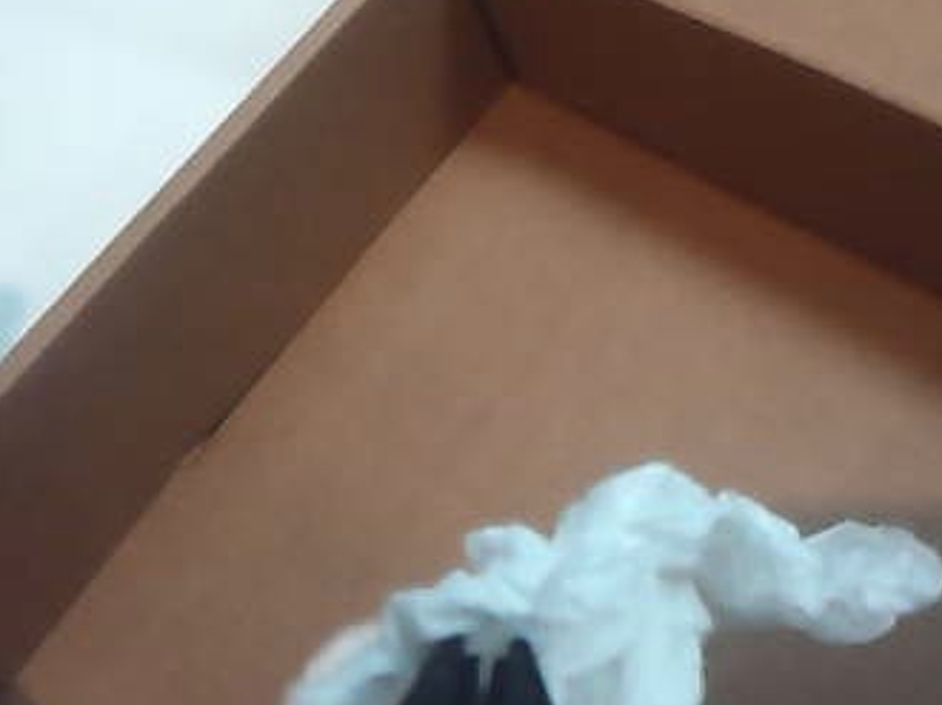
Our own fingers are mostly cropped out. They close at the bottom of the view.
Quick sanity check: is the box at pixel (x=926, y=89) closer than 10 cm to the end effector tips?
nope
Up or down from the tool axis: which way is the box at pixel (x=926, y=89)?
down
